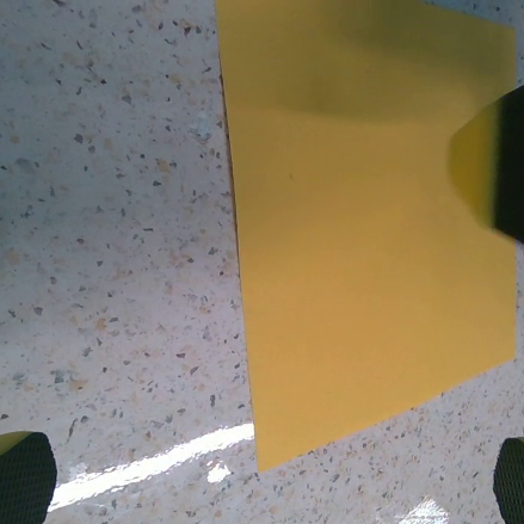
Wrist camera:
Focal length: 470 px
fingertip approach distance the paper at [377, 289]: 12.2 cm
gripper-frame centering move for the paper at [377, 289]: right: 4.7 cm and down: 2.5 cm
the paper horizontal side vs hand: right
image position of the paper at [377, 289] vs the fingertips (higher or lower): higher
